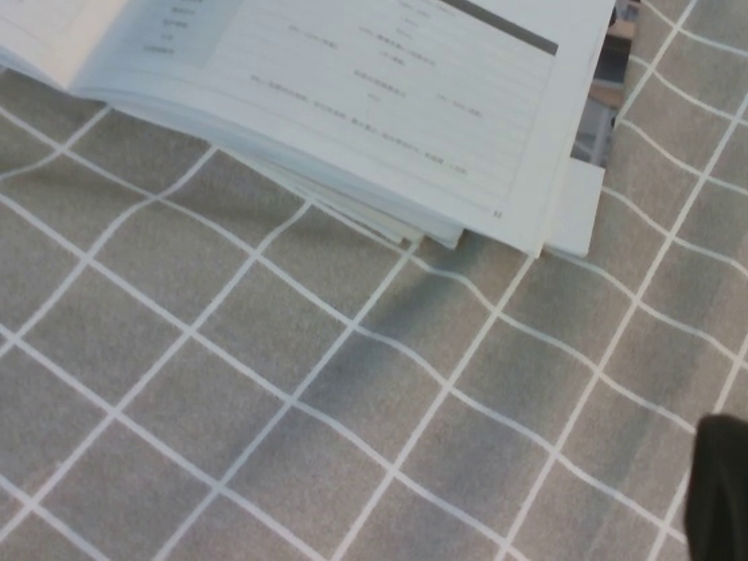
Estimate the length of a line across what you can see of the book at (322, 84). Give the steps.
Real size ≈ 23.3 cm
Edge pixels: (50, 84), (589, 84)
Size in the image = 589 − 50 = 539 px
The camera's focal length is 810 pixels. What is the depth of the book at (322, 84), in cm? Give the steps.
Distance = focal length × real size / size in the image = 810 × 23.3 / 539 = 35.0 cm
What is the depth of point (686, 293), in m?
0.346
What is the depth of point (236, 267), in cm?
31.7
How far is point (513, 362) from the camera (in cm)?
31.9
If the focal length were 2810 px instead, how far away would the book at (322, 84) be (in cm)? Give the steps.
Distance = focal length × real size / size in the image = 2810 × 23.3 / 539 = 121.5 cm
